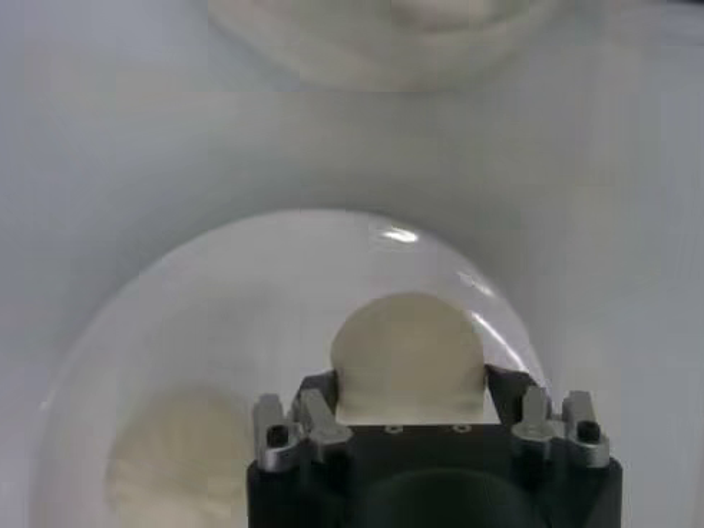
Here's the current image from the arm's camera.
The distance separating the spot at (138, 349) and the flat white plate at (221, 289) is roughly 5.6 cm.
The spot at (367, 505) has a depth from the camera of 12.7 cm.
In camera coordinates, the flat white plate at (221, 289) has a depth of 28.6 cm.
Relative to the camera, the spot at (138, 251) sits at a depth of 29.3 cm.
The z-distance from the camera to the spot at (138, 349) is 27.7 cm.
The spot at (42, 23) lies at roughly 28.7 cm from the camera.
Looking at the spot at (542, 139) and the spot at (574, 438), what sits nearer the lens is the spot at (574, 438).
